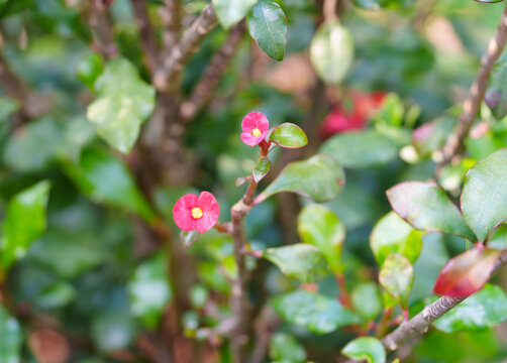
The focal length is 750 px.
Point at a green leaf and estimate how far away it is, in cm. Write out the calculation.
Position in the image: (120, 105)
Endpoints: (118, 150), (123, 58)
Apparent size = sqrt((123 - 118)^2 + (150 - 58)^2) = 92 px
True size: about 5.6 cm
Distance = focal length * true size / apparent size = 750 * 5.6 / 92 = 45.7 cm
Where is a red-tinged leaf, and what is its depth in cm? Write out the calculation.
Position in the image: (467, 272)
Endpoints: (435, 292), (500, 251)
Apparent size = sqrt((500 - 435)^2 + (292 - 251)^2) = 77 px
True size: about 3.4 cm
Distance = focal length * true size / apparent size = 750 * 3.4 / 77 = 33.1 cm
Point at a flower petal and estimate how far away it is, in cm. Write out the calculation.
Position in the image: (207, 212)
Endpoints: (205, 231), (210, 193)
Apparent size = sqrt((210 - 205)^2 + (231 - 193)^2) = 38 px
True size: about 1.9 cm
Distance = focal length * true size / apparent size = 750 * 1.9 / 38 = 37.5 cm
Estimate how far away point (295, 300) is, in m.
0.47
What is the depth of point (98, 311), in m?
0.67
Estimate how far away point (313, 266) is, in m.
0.43
